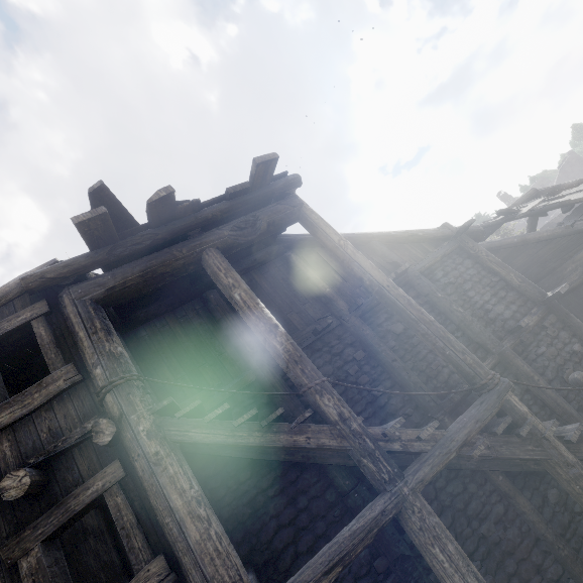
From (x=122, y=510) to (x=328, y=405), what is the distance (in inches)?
113

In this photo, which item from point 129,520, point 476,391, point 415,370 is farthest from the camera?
point 415,370

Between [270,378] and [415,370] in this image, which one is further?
[415,370]

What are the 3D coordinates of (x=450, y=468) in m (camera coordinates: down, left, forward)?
(3.47, -3.10, 6.23)

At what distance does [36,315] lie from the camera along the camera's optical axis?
4.93 metres

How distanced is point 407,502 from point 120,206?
5.99 meters

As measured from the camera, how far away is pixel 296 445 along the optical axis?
4315 mm

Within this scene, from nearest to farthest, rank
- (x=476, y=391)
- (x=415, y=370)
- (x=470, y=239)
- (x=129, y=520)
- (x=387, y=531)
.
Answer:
(x=129, y=520), (x=476, y=391), (x=387, y=531), (x=415, y=370), (x=470, y=239)

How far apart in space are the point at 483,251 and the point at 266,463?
8.33m

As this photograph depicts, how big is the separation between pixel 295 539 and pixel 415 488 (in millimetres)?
2694

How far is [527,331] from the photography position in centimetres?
829

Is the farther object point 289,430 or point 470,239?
point 470,239

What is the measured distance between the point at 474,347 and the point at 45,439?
28.4 ft

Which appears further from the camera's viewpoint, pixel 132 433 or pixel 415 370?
pixel 415 370

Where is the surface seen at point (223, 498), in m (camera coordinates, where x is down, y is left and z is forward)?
(3.76, 1.24, 5.71)

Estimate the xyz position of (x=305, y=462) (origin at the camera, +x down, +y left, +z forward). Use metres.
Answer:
(3.23, -0.25, 5.98)

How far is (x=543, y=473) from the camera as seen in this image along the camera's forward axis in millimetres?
6545

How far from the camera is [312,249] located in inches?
357

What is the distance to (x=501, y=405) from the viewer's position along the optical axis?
4.93 m

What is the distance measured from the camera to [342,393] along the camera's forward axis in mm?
6967

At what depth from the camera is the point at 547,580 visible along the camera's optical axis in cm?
562

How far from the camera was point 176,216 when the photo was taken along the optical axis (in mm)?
5807

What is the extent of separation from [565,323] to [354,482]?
7188 millimetres
